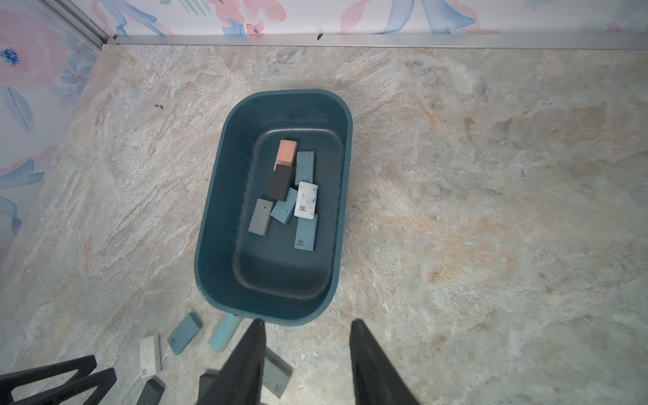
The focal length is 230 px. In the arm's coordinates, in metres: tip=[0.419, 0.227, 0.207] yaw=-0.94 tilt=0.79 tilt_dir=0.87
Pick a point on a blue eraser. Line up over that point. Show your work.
Blue eraser: pixel (190, 326)
Going straight down, the gripper lands at: (346, 297)
Offset right in the image: about -0.206 m
Offset up in the image: about -0.039 m
Image right, in the arm's axes = (cos(yaw), sin(yaw)) = (cos(-0.94), sin(-0.94)) = (0.590, -0.808)
Image up, in the arm's axes = (-sin(yaw), cos(yaw)) = (0.808, 0.590)
Move = offset right * image right + offset up * image up = -0.206 * (0.590, -0.808) + (-0.039) * (0.808, 0.590) = (-0.153, 0.143) m
Goal = tip + move = (0.419, 0.227) + (-0.153, 0.143) = (0.266, 0.370) m
Distance to move = sqrt((-0.153)^2 + 0.143^2) = 0.209 m
Already lined up (within 0.02 m)? 0.209 >= 0.02, so no
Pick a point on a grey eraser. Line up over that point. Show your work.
Grey eraser: pixel (260, 221)
Going straight down, the gripper lands at: (346, 297)
Offset right in the image: about -0.111 m
Offset up in the image: about 0.087 m
Image right, in the arm's axes = (cos(yaw), sin(yaw)) = (cos(-0.94), sin(-0.94)) = (0.590, -0.808)
Image up, in the arm's axes = (-sin(yaw), cos(yaw)) = (0.808, 0.590)
Move = offset right * image right + offset up * image up = -0.111 * (0.590, -0.808) + 0.087 * (0.808, 0.590) = (0.005, 0.141) m
Goal = tip + move = (0.419, 0.227) + (0.005, 0.141) = (0.424, 0.368) m
Distance to move = sqrt(0.005^2 + 0.141^2) = 0.141 m
Already lined up (within 0.02 m)? 0.141 >= 0.02, so no
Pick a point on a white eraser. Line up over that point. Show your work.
White eraser: pixel (307, 193)
Going straight down, the gripper lands at: (346, 297)
Offset right in the image: about -0.043 m
Offset up in the image: about 0.117 m
Image right, in the arm's axes = (cos(yaw), sin(yaw)) = (cos(-0.94), sin(-0.94)) = (0.590, -0.808)
Image up, in the arm's axes = (-sin(yaw), cos(yaw)) = (0.808, 0.590)
Move = offset right * image right + offset up * image up = -0.043 * (0.590, -0.808) + 0.117 * (0.808, 0.590) = (0.069, 0.104) m
Goal = tip + move = (0.419, 0.227) + (0.069, 0.104) = (0.488, 0.331) m
Distance to move = sqrt(0.069^2 + 0.104^2) = 0.125 m
Already lined up (within 0.02 m)? 0.125 >= 0.02, so no
